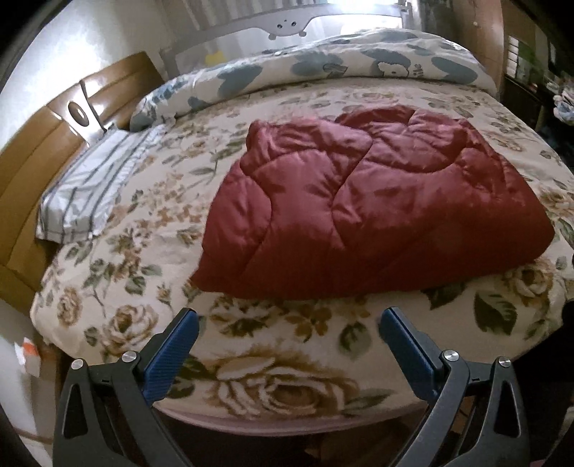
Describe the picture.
A dark red, padded-looking fabric item lies on a pale floral cover, with a striped cloth and a blue-grey patterned cloth nearby and black gripper fingers in front.
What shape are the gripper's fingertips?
They are rounded and elongated, like ovals.
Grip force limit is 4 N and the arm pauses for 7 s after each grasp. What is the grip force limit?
The grip force limit is 4 N.
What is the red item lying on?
It is lying on a pale cloth with a floral pattern.
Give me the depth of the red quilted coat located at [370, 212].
20.6 cm.
